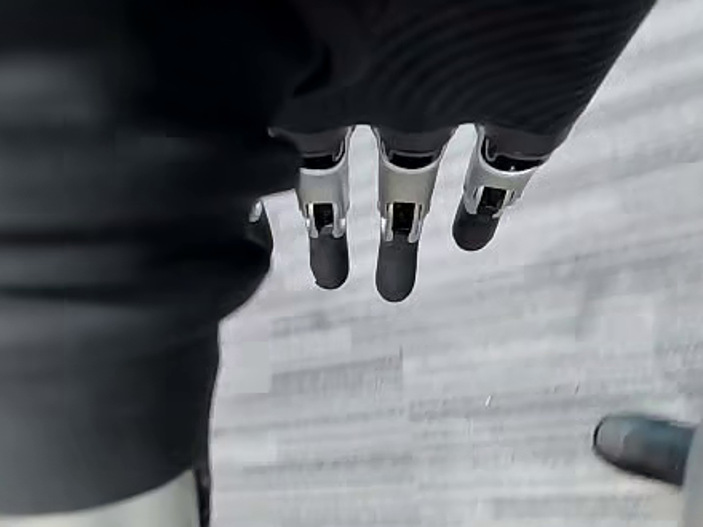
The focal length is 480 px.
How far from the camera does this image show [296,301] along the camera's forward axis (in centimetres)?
71.7

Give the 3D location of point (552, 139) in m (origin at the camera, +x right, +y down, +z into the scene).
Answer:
(0.042, -0.026, 0.103)

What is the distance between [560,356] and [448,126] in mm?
516

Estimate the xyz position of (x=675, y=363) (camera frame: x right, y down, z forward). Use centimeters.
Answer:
(33.2, 10.3, 48.2)

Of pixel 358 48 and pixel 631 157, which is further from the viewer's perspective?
pixel 631 157

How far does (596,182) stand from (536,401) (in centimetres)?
26.1

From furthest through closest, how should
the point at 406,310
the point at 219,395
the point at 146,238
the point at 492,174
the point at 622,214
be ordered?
the point at 219,395, the point at 406,310, the point at 622,214, the point at 492,174, the point at 146,238

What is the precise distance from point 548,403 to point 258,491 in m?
0.427

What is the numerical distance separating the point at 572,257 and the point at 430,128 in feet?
1.734

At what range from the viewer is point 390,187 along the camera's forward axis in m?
0.138

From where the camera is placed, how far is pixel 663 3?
57.9cm

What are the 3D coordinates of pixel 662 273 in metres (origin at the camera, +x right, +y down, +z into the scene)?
(0.331, 0.012, 0.509)

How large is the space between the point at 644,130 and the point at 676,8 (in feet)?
0.488

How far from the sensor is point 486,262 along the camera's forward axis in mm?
596

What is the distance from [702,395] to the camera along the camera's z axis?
0.466m

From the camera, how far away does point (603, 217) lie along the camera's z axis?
21.63 inches

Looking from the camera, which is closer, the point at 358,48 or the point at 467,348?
the point at 358,48

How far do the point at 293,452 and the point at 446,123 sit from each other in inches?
25.85

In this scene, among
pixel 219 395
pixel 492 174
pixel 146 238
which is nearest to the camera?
pixel 146 238

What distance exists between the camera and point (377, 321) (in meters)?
0.645

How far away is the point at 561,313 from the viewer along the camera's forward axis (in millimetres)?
543

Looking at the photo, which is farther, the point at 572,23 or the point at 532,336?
the point at 532,336

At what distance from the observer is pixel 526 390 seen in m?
0.540
